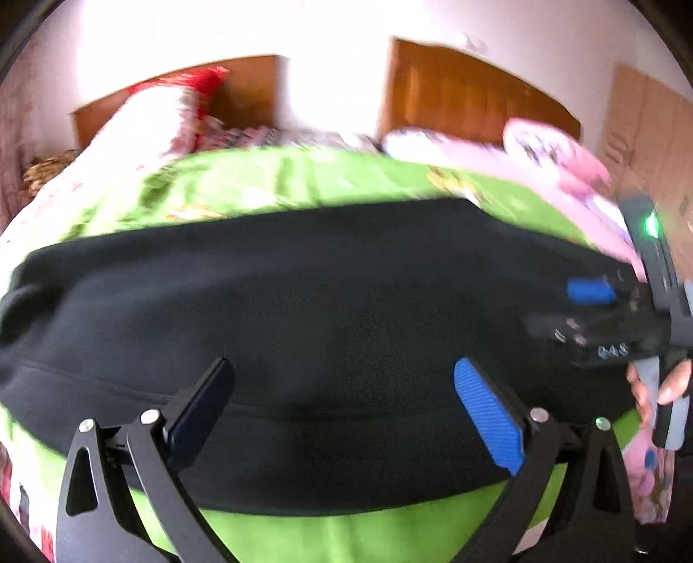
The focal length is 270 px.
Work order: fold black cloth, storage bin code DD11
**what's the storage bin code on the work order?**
The storage bin code is DD11.

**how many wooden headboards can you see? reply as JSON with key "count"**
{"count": 2}

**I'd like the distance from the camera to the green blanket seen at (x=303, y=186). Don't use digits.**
Three hundred forty millimetres.

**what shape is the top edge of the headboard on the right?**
It's curved, like a shallow arch.

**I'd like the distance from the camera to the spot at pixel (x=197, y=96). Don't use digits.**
Eight hundred ninety-two millimetres.

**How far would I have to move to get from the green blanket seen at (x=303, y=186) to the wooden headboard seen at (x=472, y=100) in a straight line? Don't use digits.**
One thousand five hundred fifty millimetres.

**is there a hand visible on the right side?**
Yes, part of a hand shows at the right edge.

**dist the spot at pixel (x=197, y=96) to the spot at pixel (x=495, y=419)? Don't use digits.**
One thousand four hundred sixty-two millimetres.

